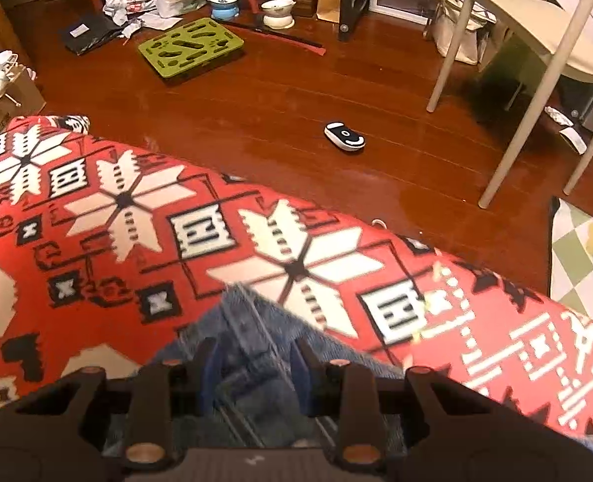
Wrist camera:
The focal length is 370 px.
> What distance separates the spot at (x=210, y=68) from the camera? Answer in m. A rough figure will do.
1.10
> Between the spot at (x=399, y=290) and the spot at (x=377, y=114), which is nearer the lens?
spot at (x=399, y=290)
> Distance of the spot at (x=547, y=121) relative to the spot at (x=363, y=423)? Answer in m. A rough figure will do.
1.39
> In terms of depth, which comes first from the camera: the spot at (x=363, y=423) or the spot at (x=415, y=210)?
spot at (x=363, y=423)
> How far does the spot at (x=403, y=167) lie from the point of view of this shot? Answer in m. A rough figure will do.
0.91
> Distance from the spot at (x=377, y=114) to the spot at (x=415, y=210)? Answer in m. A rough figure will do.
0.33
